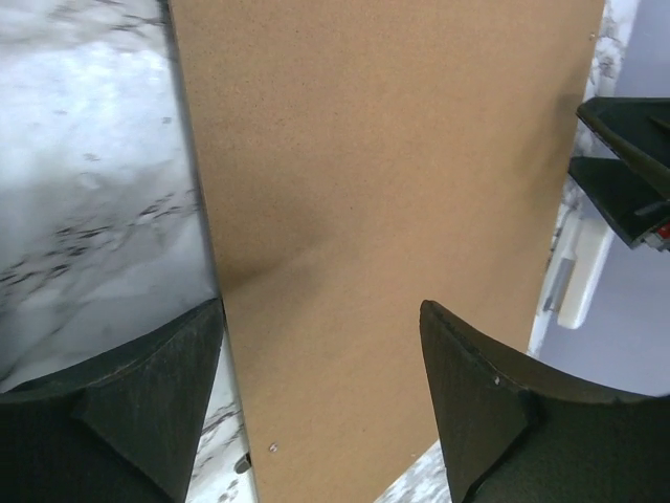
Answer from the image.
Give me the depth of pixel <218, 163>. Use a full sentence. The distance between the camera and pixel <218, 163> comes out to 134 mm.
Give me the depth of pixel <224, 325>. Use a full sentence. The distance between the camera and pixel <224, 325> comes out to 159 mm.
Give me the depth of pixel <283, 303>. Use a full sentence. The distance between the camera and pixel <283, 303> comes out to 174 mm.
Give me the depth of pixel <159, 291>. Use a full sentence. The distance between the camera and pixel <159, 291> comes out to 134 mm.
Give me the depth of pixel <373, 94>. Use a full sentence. The distance between the camera and pixel <373, 94> comes out to 169 mm.
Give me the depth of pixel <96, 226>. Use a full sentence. The distance between the camera and pixel <96, 226> comes out to 115 mm.
